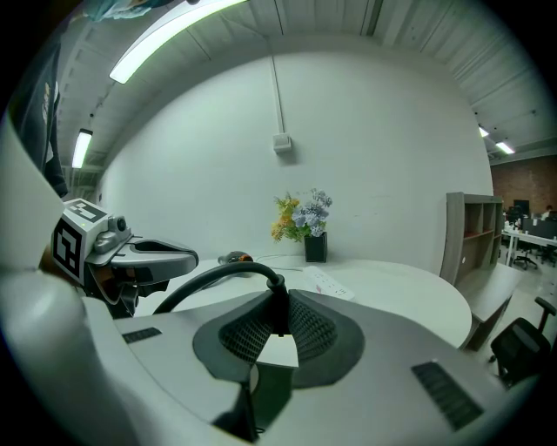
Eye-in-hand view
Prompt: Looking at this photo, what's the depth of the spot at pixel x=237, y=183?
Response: Roughly 71.7 cm from the viewpoint.

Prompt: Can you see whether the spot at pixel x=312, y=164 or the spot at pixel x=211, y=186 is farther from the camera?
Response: I think the spot at pixel x=211, y=186.

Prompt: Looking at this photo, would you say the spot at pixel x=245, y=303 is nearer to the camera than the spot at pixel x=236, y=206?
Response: yes

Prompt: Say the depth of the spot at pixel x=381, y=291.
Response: About 29.2 cm from the camera.

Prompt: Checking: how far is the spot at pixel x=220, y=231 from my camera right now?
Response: Roughly 77.0 cm from the viewpoint.

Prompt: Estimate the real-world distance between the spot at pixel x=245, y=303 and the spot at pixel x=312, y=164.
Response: Approximately 68.2 cm.

